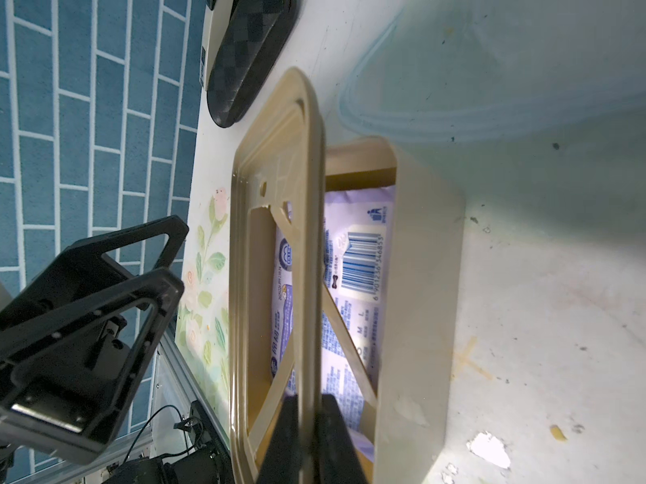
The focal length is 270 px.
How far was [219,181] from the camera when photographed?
390 mm

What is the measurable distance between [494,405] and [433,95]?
187mm

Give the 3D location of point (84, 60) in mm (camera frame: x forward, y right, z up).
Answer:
(369, -340, 241)

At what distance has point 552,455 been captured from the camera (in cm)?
15.1

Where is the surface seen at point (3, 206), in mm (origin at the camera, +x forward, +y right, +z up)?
(351, -452, 47)

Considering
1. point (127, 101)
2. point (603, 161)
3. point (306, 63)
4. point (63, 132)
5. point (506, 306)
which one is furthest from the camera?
point (127, 101)

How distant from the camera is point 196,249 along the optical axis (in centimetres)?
44.9

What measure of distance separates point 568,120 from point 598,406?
13.3 cm

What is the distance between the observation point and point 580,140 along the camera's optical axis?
5.77 inches

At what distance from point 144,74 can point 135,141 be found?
10.0 cm

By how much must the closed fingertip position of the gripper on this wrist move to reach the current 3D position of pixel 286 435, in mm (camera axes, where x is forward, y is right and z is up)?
(-22, -3, 5)

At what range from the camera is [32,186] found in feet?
1.20

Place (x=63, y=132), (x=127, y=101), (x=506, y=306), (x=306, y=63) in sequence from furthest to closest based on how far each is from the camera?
(x=127, y=101), (x=63, y=132), (x=306, y=63), (x=506, y=306)

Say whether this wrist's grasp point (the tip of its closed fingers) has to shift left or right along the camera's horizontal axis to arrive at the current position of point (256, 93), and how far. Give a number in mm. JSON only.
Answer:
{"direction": "left", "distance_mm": 75}

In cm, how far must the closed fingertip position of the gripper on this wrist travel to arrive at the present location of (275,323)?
9.6

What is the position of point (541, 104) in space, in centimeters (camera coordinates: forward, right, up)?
(15.7, 11.6, 6.8)

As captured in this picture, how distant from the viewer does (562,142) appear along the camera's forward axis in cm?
15.1

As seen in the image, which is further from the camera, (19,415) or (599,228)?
(599,228)

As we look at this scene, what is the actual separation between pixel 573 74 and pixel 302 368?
0.19m

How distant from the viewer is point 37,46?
33.4 cm

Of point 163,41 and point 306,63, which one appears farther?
point 163,41

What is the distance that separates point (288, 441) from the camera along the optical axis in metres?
0.07

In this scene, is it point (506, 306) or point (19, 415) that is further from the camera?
point (506, 306)

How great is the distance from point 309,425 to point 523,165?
167 millimetres

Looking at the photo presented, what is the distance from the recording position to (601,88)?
0.14 metres

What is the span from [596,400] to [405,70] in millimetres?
212

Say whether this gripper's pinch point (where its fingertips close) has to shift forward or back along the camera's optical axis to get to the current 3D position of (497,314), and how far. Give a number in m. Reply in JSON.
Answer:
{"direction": "forward", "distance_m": 0.074}
